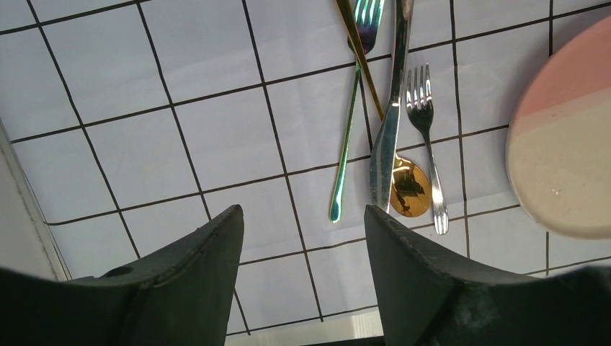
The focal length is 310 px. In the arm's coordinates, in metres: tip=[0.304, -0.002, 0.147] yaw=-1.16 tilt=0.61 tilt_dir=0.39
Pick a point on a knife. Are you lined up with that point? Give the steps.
Knife: pixel (389, 122)
Where the gripper would land if lowered straight down: (302, 153)
Offset right in the picture ≈ 0.076 m
Offset up in the picture ≈ 0.028 m
Picture right, in the arm's axes = (cos(yaw), sin(yaw)) = (cos(-1.16), sin(-1.16)) = (0.399, -0.917)
Picture up, in the arm's axes = (-sin(yaw), cos(yaw)) = (0.917, 0.399)
Move = offset right · picture right + offset up · picture up = 0.076 · (0.399, -0.917) + 0.028 · (0.917, 0.399) = (0.056, -0.059) m
New position = tip + move = (0.304, -0.002) + (0.056, -0.059) = (0.360, -0.061) m
Length of the move = √(0.056² + (-0.059)²) = 0.081 m
Lined up (within 0.02 m)? 0.081 ≥ 0.02, so no
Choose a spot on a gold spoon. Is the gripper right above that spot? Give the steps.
Gold spoon: pixel (410, 189)
Where the gripper would land if lowered straight down: (302, 153)
Offset right in the picture ≈ 0.100 m
Offset up in the picture ≈ -0.034 m
Picture right, in the arm's axes = (cos(yaw), sin(yaw)) = (cos(-1.16), sin(-1.16)) = (0.399, -0.917)
Picture up, in the arm's axes = (-sin(yaw), cos(yaw)) = (0.917, 0.399)
Move = offset right · picture right + offset up · picture up = 0.100 · (0.399, -0.917) + (-0.034) · (0.917, 0.399) = (0.009, -0.105) m
New position = tip + move = (0.304, -0.002) + (0.009, -0.105) = (0.313, -0.107) m
Length of the move = √(0.009² + (-0.105)²) = 0.105 m
Lined up (within 0.02 m)? 0.105 ≥ 0.02, so no
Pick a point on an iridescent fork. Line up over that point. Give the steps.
Iridescent fork: pixel (347, 144)
Where the gripper would land if lowered straight down: (302, 153)
Offset right in the picture ≈ 0.040 m
Offset up in the picture ≈ 0.008 m
Picture right, in the arm's axes = (cos(yaw), sin(yaw)) = (cos(-1.16), sin(-1.16)) = (0.399, -0.917)
Picture up, in the arm's axes = (-sin(yaw), cos(yaw)) = (0.917, 0.399)
Move = offset right · picture right + offset up · picture up = 0.040 · (0.399, -0.917) + 0.008 · (0.917, 0.399) = (0.023, -0.033) m
New position = tip + move = (0.304, -0.002) + (0.023, -0.033) = (0.327, -0.035) m
Length of the move = √(0.023² + (-0.033)²) = 0.040 m
Lined up before the move (within 0.02 m)? 0.040 ≥ 0.02, so no
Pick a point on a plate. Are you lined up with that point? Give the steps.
Plate: pixel (569, 144)
Where the gripper would land if lowered straight down: (302, 153)
Offset right in the picture ≈ 0.244 m
Offset up in the picture ≈ 0.007 m
Picture right, in the arm's axes = (cos(yaw), sin(yaw)) = (cos(-1.16), sin(-1.16)) = (0.399, -0.917)
Picture up, in the arm's axes = (-sin(yaw), cos(yaw)) = (0.917, 0.399)
Move = offset right · picture right + offset up · picture up = 0.244 · (0.399, -0.917) + 0.007 · (0.917, 0.399) = (0.104, -0.221) m
New position = tip + move = (0.304, -0.002) + (0.104, -0.221) = (0.408, -0.223) m
Length of the move = √(0.104² + (-0.221)²) = 0.244 m
Lined up (within 0.02 m)? 0.244 ≥ 0.02, so no
